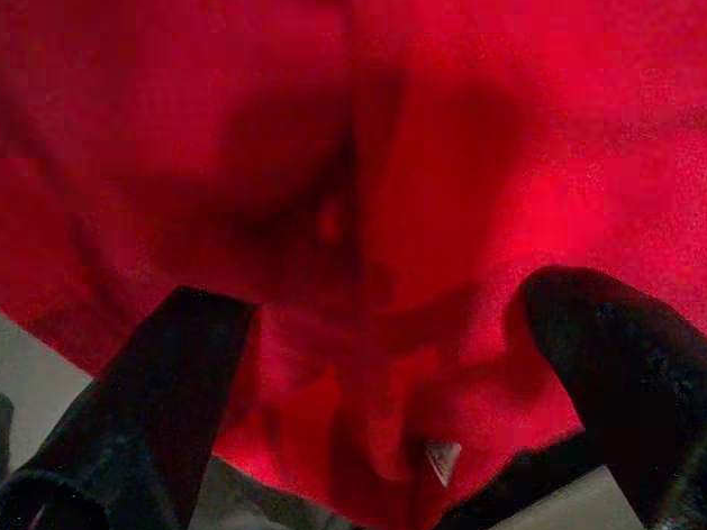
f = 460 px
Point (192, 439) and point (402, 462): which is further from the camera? Point (402, 462) is farther.
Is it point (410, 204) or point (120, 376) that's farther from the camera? Point (410, 204) is farther.
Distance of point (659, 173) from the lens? About 9.0 centimetres.
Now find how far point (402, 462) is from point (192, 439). That's roughly 8.6 centimetres.
